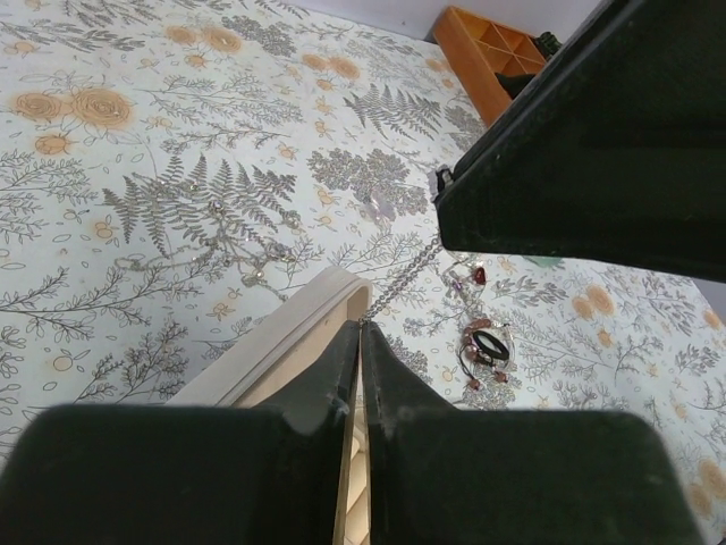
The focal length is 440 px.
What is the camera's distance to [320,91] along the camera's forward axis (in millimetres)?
490

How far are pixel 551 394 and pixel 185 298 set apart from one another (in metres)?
0.320

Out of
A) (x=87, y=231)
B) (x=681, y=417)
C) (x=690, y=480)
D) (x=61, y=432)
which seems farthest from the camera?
(x=681, y=417)

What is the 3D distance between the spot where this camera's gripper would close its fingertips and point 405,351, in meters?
0.210

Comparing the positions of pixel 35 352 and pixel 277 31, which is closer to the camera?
pixel 35 352

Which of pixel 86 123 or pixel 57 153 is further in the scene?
pixel 86 123

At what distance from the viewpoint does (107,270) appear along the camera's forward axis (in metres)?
0.284

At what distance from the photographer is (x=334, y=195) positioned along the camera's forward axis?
0.412 m

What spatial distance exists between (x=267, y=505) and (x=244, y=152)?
391mm

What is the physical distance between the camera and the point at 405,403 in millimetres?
81

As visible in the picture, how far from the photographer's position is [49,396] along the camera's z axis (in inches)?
9.27

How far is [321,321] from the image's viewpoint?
19.3 cm

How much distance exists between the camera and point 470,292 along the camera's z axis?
42.0cm

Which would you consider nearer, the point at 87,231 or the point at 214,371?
the point at 214,371

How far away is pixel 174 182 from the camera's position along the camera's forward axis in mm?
343

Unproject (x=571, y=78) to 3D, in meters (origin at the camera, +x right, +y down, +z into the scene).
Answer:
(0.034, -0.033, 0.072)

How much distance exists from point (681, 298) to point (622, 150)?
2.141 ft

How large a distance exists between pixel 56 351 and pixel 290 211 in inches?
7.79

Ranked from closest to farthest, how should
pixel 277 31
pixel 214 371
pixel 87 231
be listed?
1. pixel 214 371
2. pixel 87 231
3. pixel 277 31

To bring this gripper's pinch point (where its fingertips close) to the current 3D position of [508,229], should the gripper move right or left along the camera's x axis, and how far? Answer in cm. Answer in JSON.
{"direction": "right", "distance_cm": 3.4}

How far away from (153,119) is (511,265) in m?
0.369

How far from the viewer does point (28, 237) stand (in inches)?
10.80

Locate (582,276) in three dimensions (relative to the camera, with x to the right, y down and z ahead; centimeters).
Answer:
(25.7, -0.2, 51.9)

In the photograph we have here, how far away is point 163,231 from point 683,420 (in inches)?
20.99

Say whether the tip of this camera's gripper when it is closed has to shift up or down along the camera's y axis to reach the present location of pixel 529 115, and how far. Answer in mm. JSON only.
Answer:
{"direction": "up", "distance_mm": 48}

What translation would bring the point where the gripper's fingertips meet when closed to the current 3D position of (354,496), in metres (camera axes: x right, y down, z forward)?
(-0.003, 0.108, 0.106)

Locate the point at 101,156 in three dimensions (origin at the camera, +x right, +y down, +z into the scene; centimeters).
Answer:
(-19.8, -9.2, 32.8)
